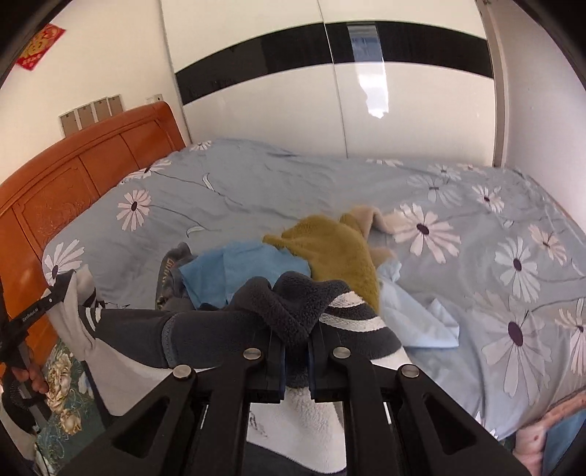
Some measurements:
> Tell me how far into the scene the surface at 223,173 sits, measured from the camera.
83.7 cm.
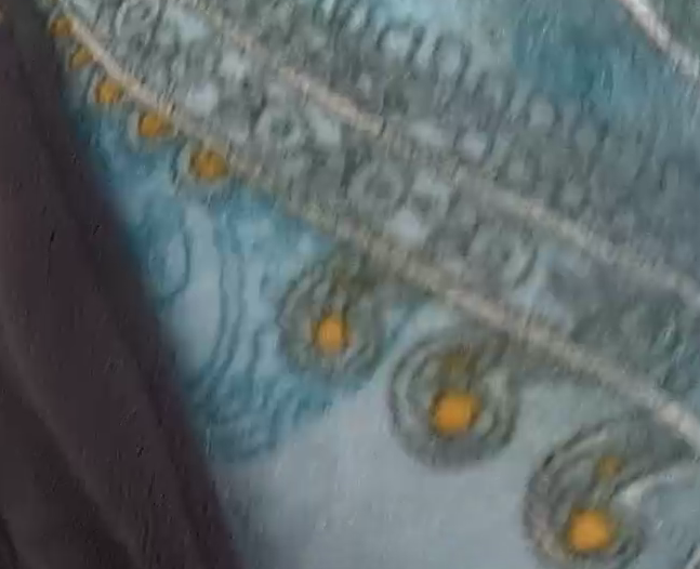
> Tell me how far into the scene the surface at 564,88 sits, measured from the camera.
10.5 cm.
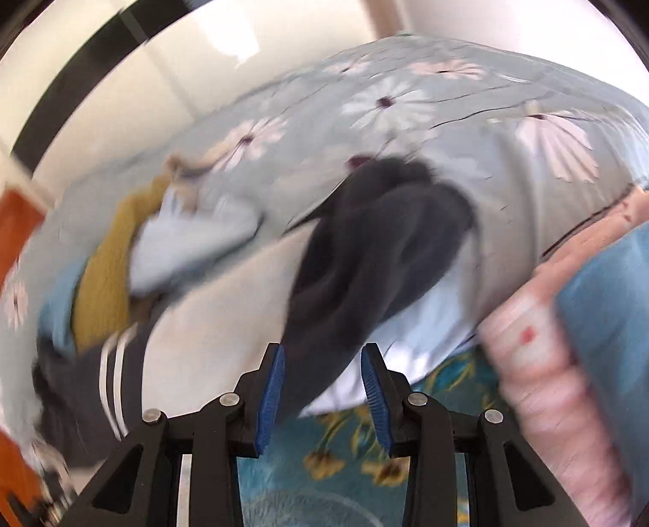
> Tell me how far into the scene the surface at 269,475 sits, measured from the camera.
16.0 cm.
